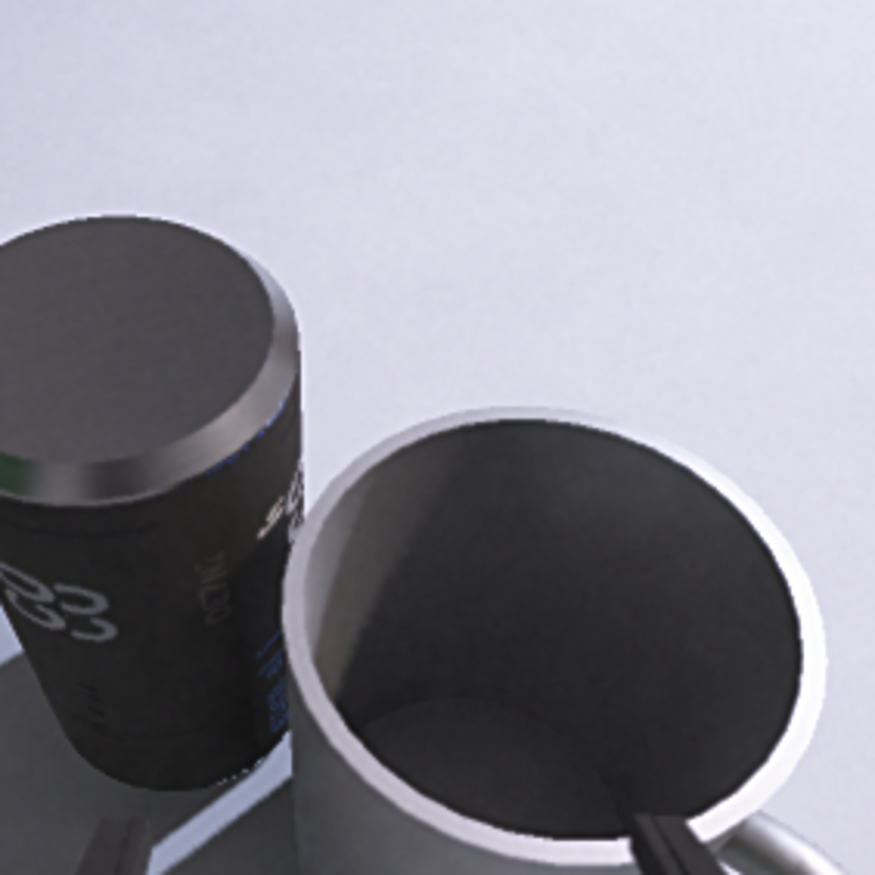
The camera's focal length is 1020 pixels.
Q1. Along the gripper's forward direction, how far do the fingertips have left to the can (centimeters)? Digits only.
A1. 4.6

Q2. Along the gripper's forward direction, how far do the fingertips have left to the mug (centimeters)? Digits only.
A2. 12.1

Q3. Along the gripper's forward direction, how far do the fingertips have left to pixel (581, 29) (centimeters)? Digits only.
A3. 39.4

